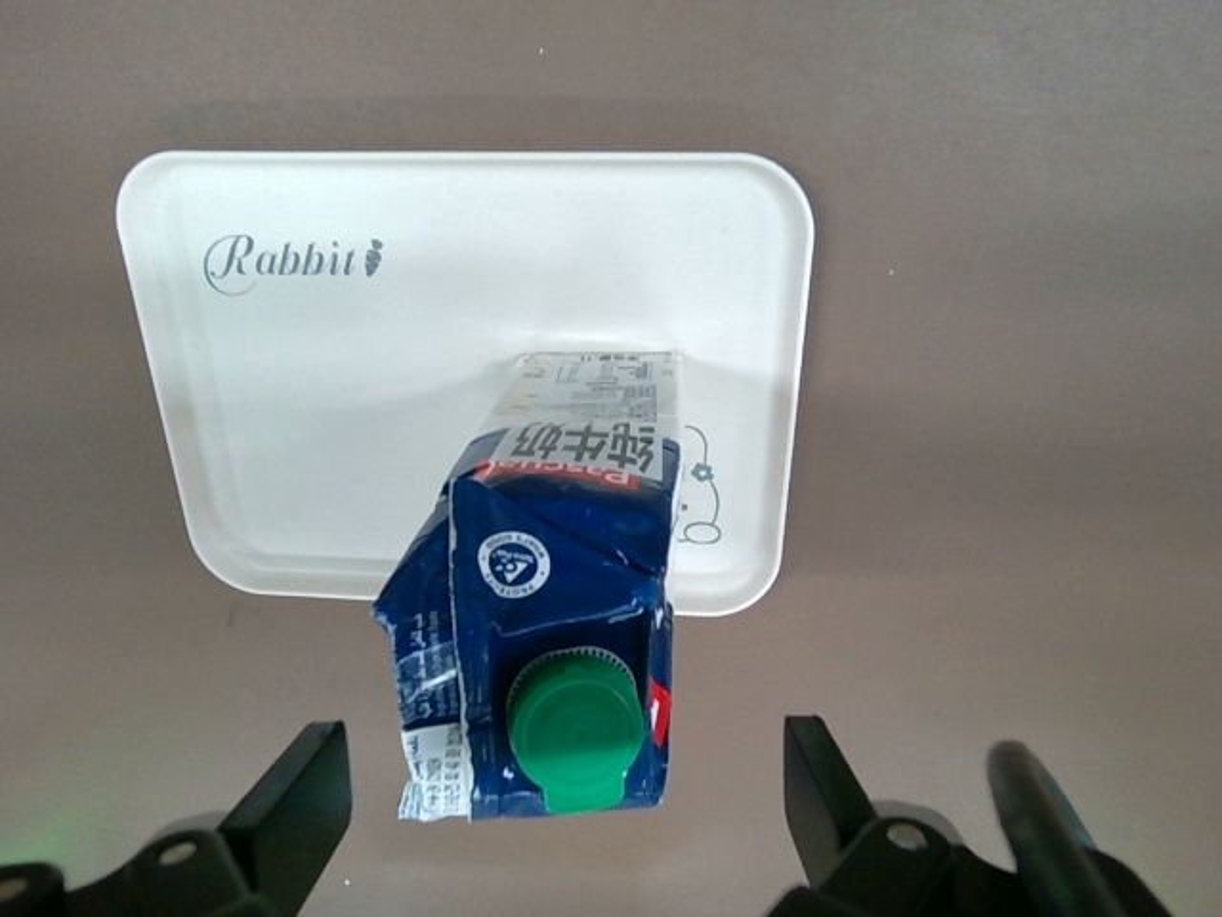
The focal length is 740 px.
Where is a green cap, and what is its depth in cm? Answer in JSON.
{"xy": [575, 707], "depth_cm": 16.1}
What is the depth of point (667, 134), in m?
0.31
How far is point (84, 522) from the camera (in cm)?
40.1
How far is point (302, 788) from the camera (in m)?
0.13
